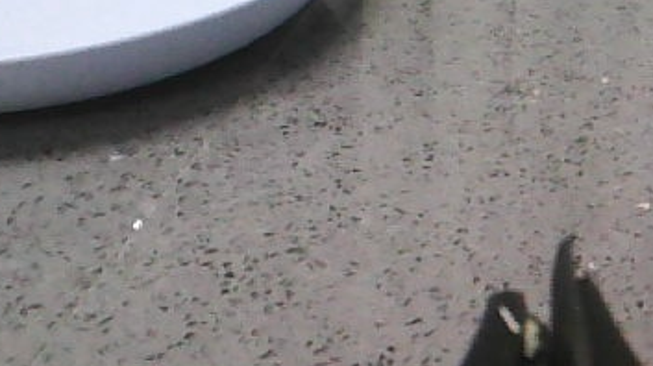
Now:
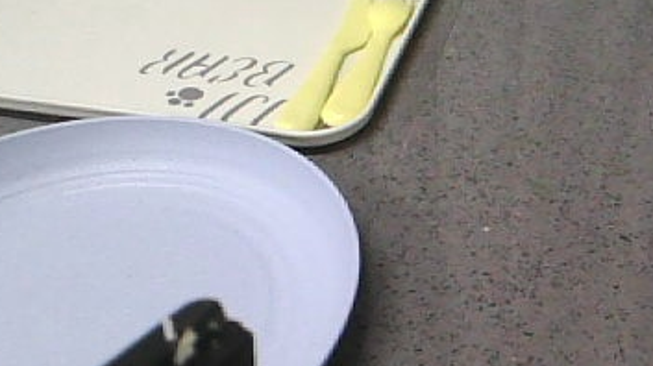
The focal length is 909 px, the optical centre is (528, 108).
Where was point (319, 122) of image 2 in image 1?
out of view
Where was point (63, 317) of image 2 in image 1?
out of view
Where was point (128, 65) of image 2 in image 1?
out of view
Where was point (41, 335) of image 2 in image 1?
out of view
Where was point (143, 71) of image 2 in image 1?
out of view
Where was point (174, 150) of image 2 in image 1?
out of view
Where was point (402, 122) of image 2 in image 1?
out of view
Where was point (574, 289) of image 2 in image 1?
out of view
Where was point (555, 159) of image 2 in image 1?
out of view
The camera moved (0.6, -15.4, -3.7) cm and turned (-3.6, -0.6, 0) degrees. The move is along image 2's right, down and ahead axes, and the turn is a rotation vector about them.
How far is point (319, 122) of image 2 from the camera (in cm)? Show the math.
Match in image 1: out of view, so can't triangulate
Depth by eye: about 49.4 cm
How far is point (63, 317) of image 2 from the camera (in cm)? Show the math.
Match in image 1: out of view, so can't triangulate
Depth by eye: about 38.1 cm
